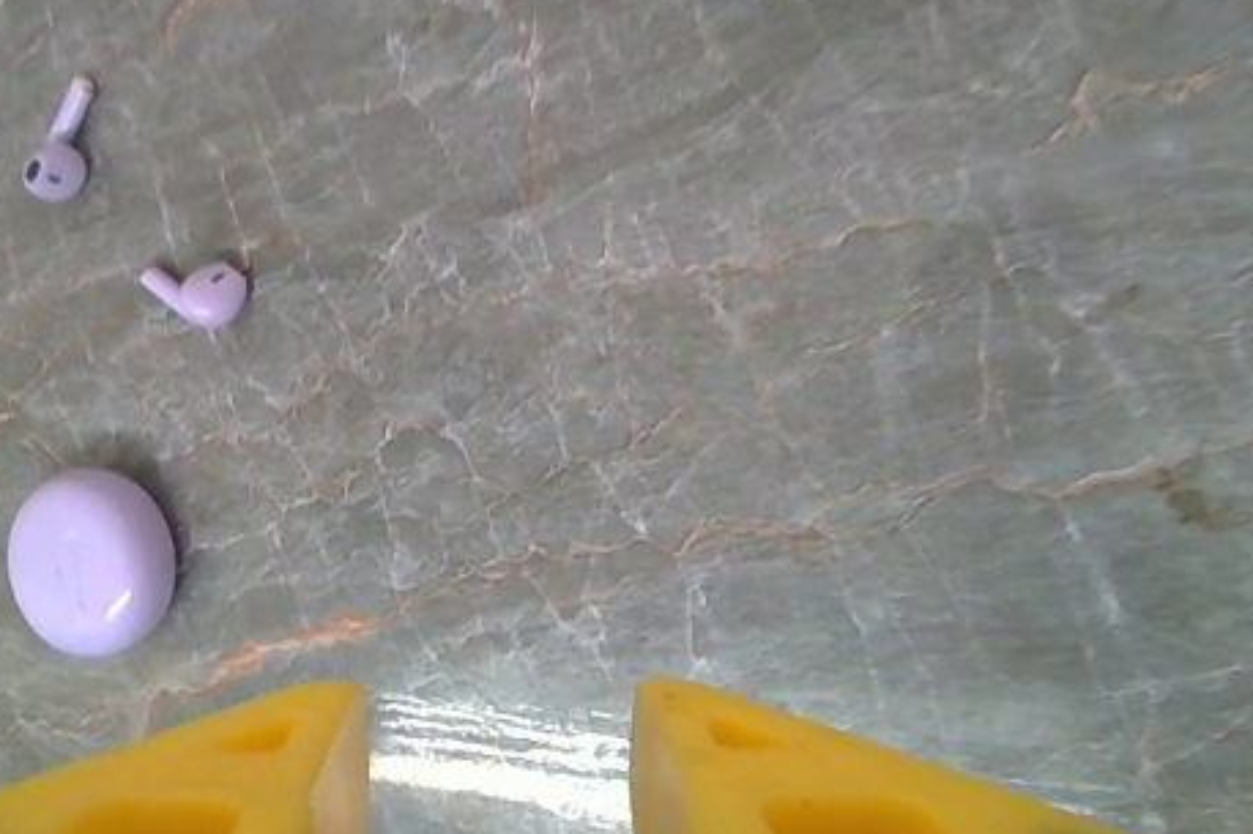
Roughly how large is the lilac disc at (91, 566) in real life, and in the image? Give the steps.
True span: about 4.8 cm
Opposite edges: (91, 468), (91, 654)
Span in the image = 654 - 468 = 186 px
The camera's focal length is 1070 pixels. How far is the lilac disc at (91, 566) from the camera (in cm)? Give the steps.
Depth = focal length * true span / span in the image = 1070 * 4.8 / 186 = 27.6 cm
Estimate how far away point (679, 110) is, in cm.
22.2
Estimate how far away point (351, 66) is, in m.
0.254
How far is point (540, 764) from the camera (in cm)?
24.4
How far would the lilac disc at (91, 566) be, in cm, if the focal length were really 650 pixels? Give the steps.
Depth = focal length * true span / span in the image = 650 * 4.8 / 186 = 16.8 cm
